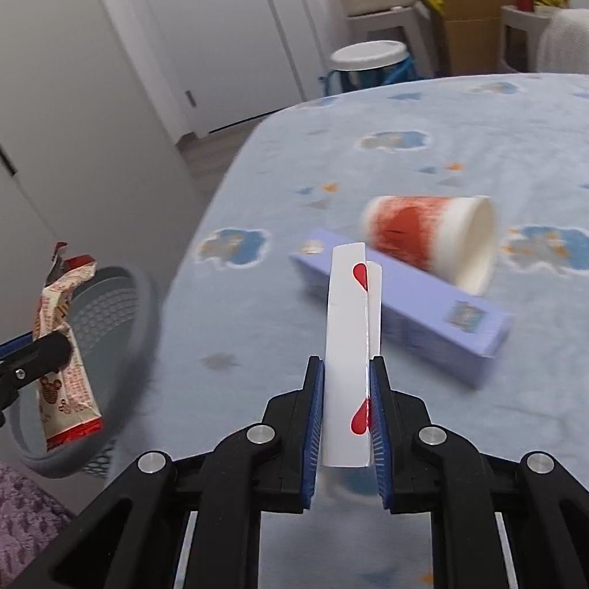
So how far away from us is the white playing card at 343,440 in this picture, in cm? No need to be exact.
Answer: About 11 centimetres.
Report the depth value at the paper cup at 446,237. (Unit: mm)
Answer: About 197 millimetres.
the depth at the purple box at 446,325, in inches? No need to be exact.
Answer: About 7 inches.
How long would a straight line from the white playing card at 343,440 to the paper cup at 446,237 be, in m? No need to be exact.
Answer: About 0.13 metres.
